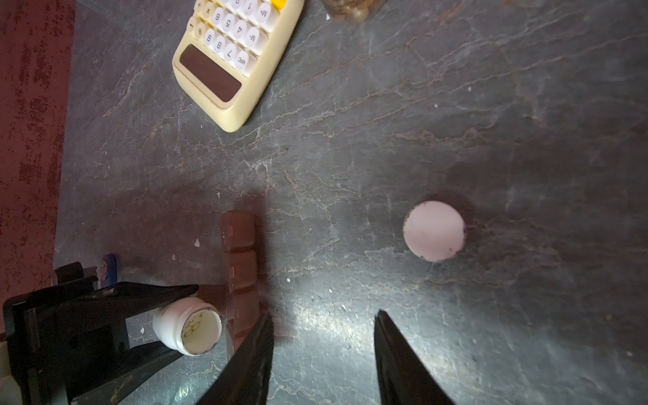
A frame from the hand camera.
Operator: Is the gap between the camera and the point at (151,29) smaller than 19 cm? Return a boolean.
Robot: False
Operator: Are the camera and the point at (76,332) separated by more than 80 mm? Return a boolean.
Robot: True
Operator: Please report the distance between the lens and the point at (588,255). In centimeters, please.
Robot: 10.5 cm.
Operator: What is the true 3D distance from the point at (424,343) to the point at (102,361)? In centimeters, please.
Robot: 23.8 cm.
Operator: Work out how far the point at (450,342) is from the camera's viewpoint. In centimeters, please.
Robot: 13.0 cm.
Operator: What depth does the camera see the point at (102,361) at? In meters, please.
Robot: 0.177 m.
